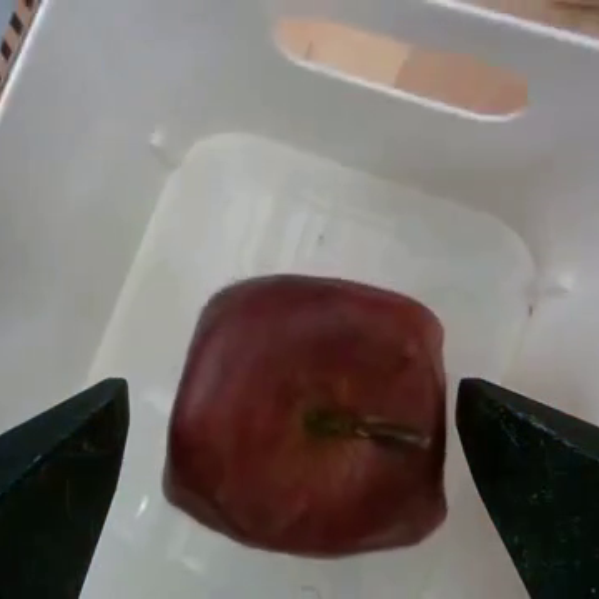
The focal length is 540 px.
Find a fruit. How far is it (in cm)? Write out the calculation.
Position in the image: (306, 426)
Opposite edges: (298, 553), (326, 278)
Apparent size = √((326 − 298)² + (553 − 278)²) = 276 px
Real size ≈ 5.2 cm
Distance from the camera = focal length × real size / apparent size = 540 × 5.2 / 276 = 10.2 cm
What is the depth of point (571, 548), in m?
0.07
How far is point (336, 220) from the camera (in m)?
0.17
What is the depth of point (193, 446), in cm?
10.0
